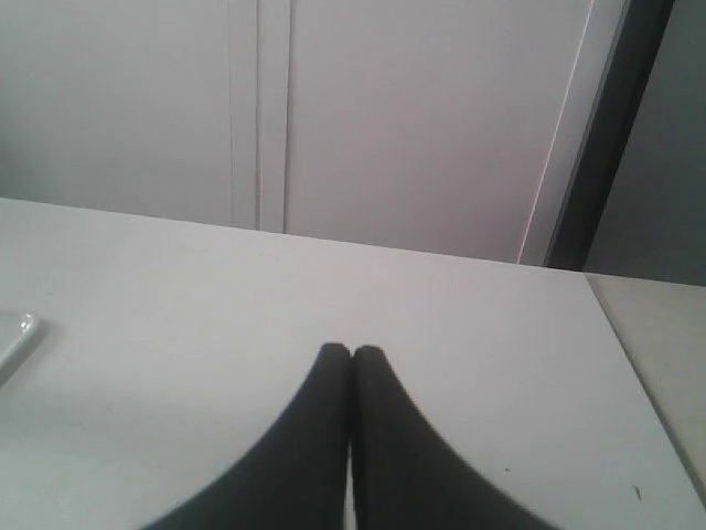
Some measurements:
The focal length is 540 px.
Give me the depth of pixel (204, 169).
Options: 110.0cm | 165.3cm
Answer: 110.0cm
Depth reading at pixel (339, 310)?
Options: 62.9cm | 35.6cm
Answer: 62.9cm
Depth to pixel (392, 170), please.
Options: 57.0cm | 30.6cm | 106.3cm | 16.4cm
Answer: 106.3cm
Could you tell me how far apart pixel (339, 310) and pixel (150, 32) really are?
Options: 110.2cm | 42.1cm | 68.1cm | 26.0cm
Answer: 68.1cm
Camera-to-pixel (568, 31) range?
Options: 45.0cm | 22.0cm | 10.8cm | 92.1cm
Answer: 92.1cm
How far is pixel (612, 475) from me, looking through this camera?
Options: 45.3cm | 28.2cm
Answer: 45.3cm
